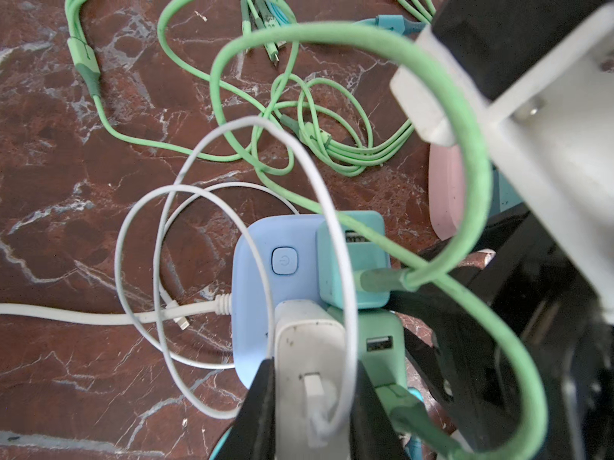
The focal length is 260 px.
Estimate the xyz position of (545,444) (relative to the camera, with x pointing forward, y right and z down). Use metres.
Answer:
(0.056, 0.053, 0.045)

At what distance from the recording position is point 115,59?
0.202 m

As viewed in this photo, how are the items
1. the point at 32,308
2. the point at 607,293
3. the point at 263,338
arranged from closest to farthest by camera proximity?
the point at 607,293 → the point at 263,338 → the point at 32,308

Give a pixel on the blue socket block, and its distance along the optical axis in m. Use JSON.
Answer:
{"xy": [253, 342], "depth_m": 0.145}

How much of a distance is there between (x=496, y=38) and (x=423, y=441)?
112mm

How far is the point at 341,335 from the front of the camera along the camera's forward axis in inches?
3.25

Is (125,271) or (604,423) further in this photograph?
(125,271)

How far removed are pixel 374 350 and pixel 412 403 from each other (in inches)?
0.83

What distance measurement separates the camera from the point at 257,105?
201 mm

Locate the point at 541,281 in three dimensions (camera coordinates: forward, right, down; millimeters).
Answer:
(73, 69, 14)

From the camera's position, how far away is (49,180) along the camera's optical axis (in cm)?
18.9

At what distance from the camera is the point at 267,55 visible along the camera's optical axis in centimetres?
20.8

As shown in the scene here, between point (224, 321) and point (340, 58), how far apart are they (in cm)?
21.1

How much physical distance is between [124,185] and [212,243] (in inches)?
2.95

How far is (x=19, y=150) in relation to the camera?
191 mm

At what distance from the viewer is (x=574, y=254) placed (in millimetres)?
60

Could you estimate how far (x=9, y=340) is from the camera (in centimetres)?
17.6

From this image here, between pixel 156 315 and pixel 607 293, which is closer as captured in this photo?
pixel 607 293

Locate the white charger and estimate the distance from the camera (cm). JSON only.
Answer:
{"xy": [308, 342], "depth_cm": 8.2}
